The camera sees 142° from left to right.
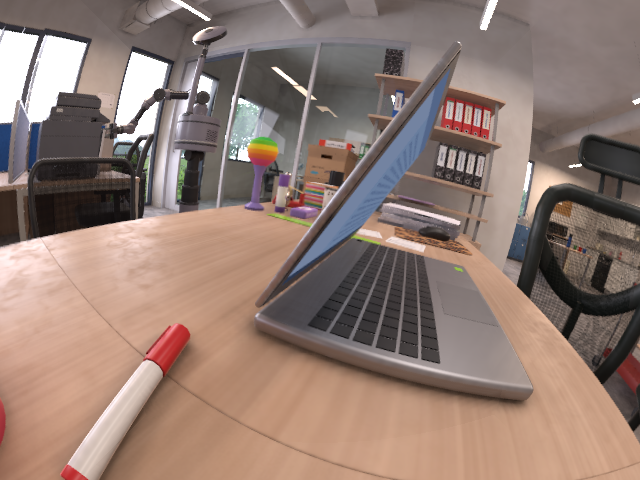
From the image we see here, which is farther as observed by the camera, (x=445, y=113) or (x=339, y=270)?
(x=445, y=113)

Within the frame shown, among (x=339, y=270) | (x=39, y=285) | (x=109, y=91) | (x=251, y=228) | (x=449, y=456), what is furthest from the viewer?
(x=109, y=91)

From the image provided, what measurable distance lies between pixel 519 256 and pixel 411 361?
656.0 cm

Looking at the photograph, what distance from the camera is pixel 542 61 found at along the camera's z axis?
206.2 cm

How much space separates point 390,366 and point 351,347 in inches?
1.27

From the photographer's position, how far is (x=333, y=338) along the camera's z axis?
0.184 meters

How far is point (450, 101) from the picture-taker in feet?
5.736

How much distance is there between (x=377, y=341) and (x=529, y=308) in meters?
0.345

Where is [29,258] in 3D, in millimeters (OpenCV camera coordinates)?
(-371, 24, 177)

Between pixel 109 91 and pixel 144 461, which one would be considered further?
pixel 109 91

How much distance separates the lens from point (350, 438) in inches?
4.47

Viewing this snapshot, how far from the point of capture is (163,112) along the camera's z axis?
3.437 m

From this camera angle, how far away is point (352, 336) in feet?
0.625

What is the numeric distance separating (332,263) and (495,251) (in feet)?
8.720

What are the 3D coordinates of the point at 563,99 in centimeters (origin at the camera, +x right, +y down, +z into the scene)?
(433.8, -250.3, 262.1)

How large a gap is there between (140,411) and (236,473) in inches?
2.48

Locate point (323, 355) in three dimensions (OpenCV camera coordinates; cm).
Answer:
(0.3, 8.9, 18.6)

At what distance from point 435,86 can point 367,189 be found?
99 millimetres

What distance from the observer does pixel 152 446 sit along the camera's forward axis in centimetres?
7.9

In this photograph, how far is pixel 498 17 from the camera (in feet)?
5.478

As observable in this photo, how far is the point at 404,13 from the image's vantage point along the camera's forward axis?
6.751 feet

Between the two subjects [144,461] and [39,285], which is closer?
[144,461]

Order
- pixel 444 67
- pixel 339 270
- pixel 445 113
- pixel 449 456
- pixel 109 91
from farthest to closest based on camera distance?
pixel 109 91 → pixel 445 113 → pixel 339 270 → pixel 444 67 → pixel 449 456
